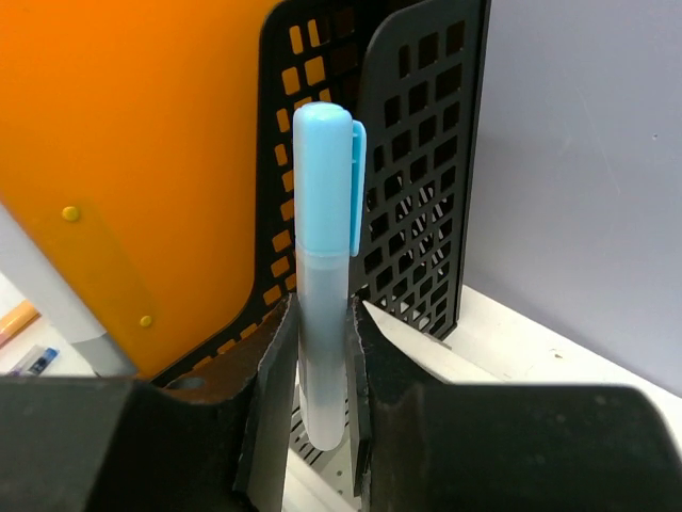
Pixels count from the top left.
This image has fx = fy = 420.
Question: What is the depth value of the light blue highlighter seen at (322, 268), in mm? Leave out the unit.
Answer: 127

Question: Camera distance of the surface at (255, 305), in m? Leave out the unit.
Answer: 0.315

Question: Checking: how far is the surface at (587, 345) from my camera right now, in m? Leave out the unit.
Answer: 0.357

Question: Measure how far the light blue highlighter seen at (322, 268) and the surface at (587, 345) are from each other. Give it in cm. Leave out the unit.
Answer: 32.5

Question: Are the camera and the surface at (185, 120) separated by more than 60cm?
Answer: No

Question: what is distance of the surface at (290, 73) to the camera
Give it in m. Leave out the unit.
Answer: 0.247

